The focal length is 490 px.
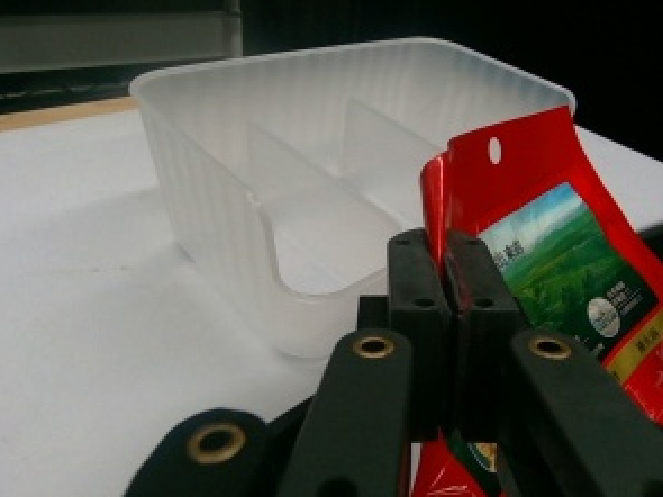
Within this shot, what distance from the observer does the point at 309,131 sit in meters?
0.329

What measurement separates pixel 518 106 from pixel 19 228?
1.028ft

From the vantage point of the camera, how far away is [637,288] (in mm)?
162

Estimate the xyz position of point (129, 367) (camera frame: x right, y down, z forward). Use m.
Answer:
(-0.087, 0.052, 0.222)

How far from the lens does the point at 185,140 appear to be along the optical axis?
205 mm

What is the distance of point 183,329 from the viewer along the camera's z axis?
241mm

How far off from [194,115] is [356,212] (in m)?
0.110

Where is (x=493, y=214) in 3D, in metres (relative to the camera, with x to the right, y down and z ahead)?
(0.055, -0.011, 0.160)

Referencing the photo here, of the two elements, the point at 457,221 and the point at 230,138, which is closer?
the point at 457,221

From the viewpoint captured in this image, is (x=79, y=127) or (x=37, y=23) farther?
(x=37, y=23)

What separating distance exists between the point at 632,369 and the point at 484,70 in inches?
9.71

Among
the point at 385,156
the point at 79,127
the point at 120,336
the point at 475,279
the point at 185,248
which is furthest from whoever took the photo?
the point at 79,127

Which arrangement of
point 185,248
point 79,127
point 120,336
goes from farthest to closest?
1. point 79,127
2. point 185,248
3. point 120,336

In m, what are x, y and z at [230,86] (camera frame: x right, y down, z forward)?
(-0.056, -0.091, 0.279)

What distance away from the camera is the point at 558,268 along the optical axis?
0.157m

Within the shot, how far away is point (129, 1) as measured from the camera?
64.89 inches

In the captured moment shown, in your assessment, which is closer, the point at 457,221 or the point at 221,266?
the point at 457,221

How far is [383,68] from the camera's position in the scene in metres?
0.347

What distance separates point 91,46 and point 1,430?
1.684m

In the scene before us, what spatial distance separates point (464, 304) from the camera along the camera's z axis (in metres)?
0.078

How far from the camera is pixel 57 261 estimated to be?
0.270m

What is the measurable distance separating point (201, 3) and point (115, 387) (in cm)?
176.6

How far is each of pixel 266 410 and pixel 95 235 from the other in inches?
6.03
